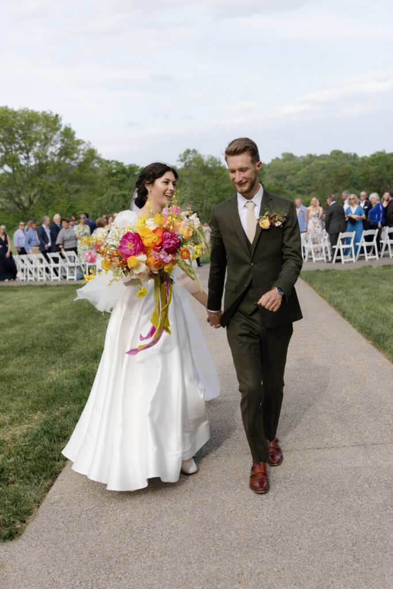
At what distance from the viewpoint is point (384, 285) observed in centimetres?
1275

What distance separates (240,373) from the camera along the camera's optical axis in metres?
4.13

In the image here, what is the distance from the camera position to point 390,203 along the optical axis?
64.5 ft

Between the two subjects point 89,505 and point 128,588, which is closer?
point 128,588

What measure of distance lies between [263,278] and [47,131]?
4468 cm

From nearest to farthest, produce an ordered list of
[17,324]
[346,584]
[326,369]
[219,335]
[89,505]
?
[346,584] < [89,505] < [326,369] < [219,335] < [17,324]

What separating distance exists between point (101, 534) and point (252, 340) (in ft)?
5.25

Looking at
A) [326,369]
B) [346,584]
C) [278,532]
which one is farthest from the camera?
[326,369]

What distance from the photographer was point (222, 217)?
411 centimetres

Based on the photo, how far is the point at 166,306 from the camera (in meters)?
4.35

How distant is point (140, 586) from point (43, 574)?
60cm

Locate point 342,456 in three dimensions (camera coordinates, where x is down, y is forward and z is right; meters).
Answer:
(1.23, 4.42, 1.10)

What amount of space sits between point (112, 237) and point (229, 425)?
84.6 inches

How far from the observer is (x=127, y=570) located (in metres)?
3.22

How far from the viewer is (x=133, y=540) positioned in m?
3.52

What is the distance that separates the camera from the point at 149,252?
402 cm

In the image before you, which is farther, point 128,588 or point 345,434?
point 345,434

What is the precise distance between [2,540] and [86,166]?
47.0 metres

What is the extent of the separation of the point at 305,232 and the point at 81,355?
14566 millimetres

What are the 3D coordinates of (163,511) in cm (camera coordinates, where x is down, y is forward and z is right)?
(143, 386, -22)

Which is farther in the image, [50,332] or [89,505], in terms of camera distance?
[50,332]

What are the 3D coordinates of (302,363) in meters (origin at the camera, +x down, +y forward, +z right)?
(0.85, 7.14, 1.29)

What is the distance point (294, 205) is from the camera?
4.05 metres
